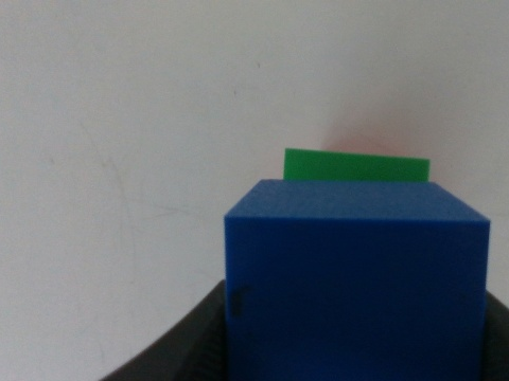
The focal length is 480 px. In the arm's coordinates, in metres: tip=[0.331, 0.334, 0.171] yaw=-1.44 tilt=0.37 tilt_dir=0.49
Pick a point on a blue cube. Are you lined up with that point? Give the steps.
Blue cube: at (357, 255)
Where the gripper would land: (348, 317)
Offset right in the image ≈ 0.003 m
Offset up in the image ≈ 0.018 m
Image right, in the arm's axes = (cos(yaw), sin(yaw)) = (cos(-1.44), sin(-1.44)) = (0.130, -0.991)
Image up, in the arm's axes = (-sin(yaw), cos(yaw)) = (0.991, 0.130)
Move = offset right × image right + offset up × image up = 0.003 × (0.130, -0.991) + 0.018 × (0.991, 0.130) = (0.018, -0.001) m
New position = tip + move = (0.331, 0.334) + (0.018, -0.001) = (0.349, 0.333) m
Length of the move = √(0.018² + (-0.001)²) = 0.018 m
Lined up (within 0.02 m)? 0.018 < 0.02, so yes
